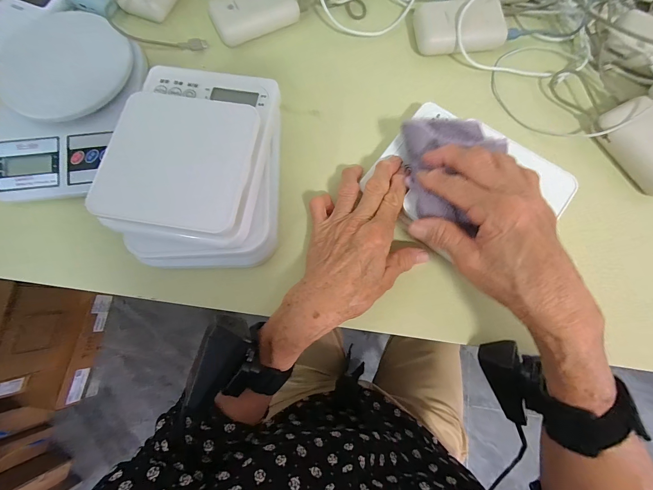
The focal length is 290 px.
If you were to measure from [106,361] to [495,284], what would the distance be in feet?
4.366

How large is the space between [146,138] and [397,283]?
0.278m

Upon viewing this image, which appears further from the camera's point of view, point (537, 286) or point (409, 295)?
point (409, 295)

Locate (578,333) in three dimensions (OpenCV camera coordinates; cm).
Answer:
(16.5, 5.8, 18.8)

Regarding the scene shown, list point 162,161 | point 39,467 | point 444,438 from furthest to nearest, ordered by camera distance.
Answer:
point 39,467 > point 444,438 > point 162,161

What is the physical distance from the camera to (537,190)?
0.771 ft

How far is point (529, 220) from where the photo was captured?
0.641 feet

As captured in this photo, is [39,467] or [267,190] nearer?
[267,190]

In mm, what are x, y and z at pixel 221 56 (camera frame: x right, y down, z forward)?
(-133, -238, 363)

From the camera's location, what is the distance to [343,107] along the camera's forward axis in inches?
13.51

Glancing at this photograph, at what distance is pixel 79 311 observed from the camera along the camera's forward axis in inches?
41.80

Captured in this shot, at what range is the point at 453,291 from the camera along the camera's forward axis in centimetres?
29.0

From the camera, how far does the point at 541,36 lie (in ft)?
1.187

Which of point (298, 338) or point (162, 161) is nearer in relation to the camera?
point (298, 338)

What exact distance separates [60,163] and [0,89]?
9.8cm

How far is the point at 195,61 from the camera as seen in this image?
36.0 cm

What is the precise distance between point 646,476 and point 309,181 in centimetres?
35.1

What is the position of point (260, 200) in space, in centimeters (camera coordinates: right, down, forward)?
(-6.3, -4.2, 27.5)

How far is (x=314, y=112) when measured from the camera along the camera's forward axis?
0.344 meters

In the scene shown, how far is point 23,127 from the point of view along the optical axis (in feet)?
1.001

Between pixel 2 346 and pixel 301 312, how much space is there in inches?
40.20

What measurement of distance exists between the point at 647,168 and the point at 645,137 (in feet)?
0.101

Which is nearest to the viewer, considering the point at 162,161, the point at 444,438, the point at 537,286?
the point at 537,286
